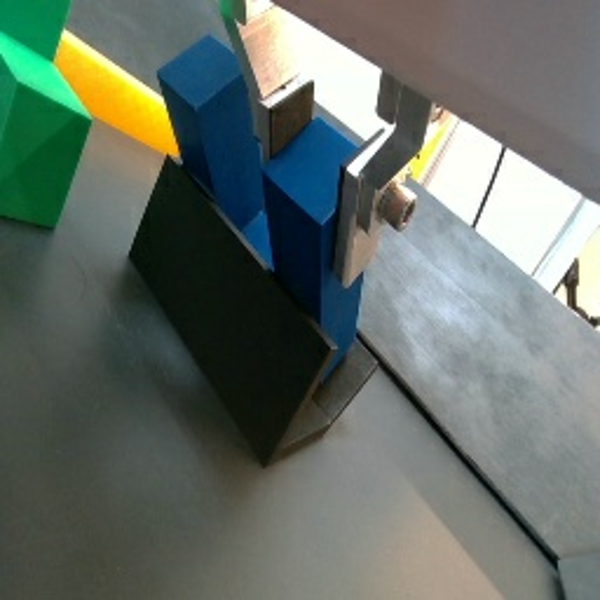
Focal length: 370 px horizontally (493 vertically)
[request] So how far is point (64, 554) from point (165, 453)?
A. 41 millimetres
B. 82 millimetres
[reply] A. 41 millimetres
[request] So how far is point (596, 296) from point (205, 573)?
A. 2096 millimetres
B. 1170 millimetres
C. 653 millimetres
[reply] A. 2096 millimetres
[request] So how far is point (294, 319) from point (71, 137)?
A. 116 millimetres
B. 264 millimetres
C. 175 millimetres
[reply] A. 116 millimetres
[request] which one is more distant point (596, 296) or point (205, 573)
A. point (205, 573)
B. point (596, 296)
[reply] B. point (596, 296)
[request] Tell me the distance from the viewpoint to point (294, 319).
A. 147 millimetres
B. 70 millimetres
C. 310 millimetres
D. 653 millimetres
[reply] A. 147 millimetres
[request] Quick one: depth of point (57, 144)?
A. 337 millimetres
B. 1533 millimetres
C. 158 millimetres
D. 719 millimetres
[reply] C. 158 millimetres
